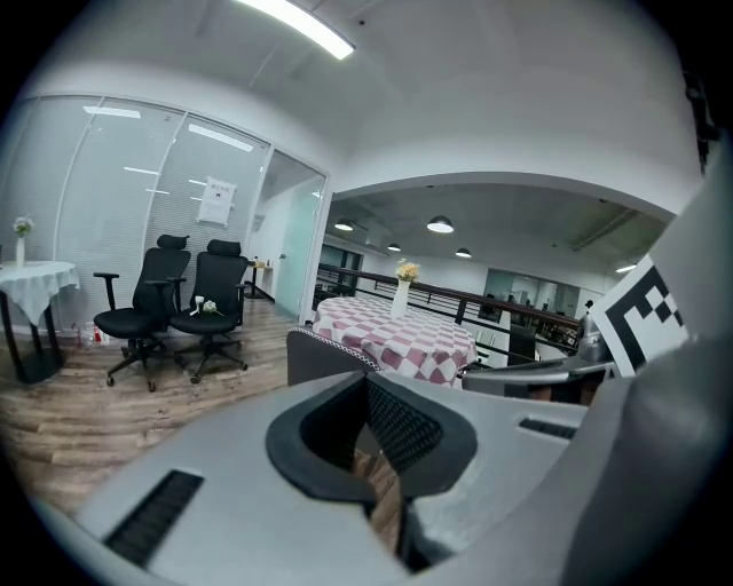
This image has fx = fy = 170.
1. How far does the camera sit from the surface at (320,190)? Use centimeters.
243.0
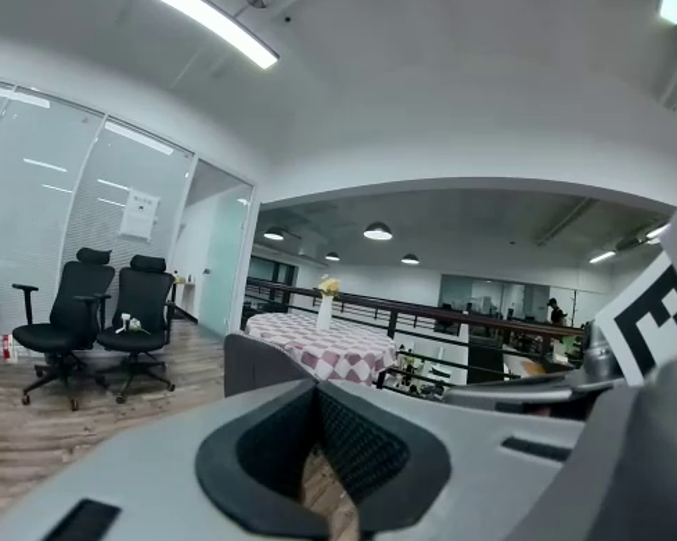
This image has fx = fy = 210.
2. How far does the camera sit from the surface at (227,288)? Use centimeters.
269.7
